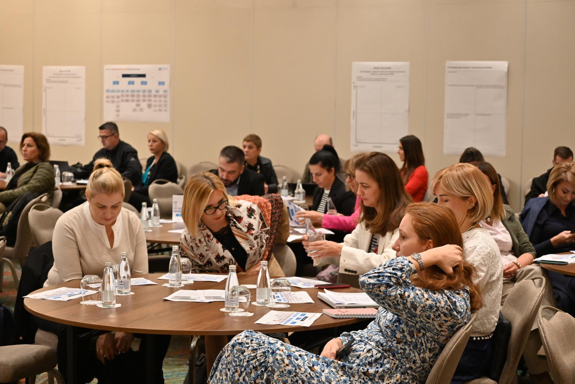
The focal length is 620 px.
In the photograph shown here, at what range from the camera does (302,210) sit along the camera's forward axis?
5.66 m

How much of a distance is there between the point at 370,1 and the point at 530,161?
3.36 meters

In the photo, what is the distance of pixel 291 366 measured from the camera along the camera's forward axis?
2.36 m

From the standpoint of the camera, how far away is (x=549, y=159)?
29.1 feet

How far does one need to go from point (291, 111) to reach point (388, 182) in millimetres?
6212

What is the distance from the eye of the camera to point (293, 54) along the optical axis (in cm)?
979

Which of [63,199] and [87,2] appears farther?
[87,2]

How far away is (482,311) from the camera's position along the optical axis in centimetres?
269

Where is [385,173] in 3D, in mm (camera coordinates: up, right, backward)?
(113, 612, -3852)

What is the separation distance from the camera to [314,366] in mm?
2408

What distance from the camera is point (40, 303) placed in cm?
300

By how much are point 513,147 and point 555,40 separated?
1.60 metres

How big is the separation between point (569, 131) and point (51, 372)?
795cm

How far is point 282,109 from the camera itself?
9.95 meters

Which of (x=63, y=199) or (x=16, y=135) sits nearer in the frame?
(x=63, y=199)

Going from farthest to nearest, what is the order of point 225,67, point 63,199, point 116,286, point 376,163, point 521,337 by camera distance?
point 225,67
point 63,199
point 376,163
point 116,286
point 521,337

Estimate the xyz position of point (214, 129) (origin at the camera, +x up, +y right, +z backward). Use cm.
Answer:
(104, -121, -1027)

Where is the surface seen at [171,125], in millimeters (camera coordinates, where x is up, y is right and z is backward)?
(1124, -1972, -10477)

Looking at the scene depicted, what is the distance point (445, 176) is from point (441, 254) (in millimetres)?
921

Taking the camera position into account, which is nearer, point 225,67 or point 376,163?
point 376,163

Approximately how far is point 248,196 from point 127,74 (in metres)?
6.96

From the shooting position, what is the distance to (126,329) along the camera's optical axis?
2.62 meters

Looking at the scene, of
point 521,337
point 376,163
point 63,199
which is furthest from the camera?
point 63,199
